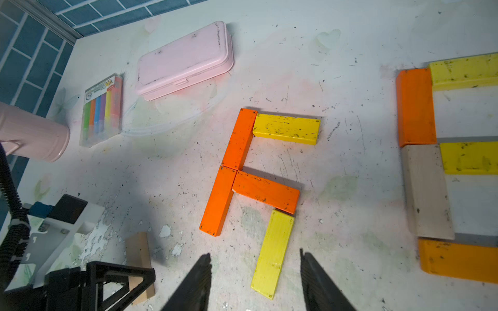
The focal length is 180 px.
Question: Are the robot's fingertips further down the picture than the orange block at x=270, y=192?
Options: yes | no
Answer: yes

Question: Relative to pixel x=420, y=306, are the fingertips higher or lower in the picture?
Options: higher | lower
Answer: higher

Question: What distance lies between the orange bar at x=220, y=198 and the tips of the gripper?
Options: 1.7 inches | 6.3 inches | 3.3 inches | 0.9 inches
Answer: 6.3 inches

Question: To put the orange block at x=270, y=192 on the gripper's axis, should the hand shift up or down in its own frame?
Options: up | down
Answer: down

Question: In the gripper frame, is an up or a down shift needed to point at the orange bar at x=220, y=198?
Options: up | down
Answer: down

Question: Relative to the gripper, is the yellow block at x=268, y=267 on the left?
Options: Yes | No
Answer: No

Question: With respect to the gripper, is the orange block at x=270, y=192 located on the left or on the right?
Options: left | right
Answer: right

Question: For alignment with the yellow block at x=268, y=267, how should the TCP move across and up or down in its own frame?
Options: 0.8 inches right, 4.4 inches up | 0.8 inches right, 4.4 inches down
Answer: 0.8 inches right, 4.4 inches down

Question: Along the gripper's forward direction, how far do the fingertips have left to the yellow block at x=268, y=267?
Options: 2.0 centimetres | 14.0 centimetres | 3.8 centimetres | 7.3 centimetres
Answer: 7.3 centimetres

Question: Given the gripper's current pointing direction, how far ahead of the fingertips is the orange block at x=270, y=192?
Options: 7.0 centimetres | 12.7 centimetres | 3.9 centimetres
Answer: 12.7 centimetres

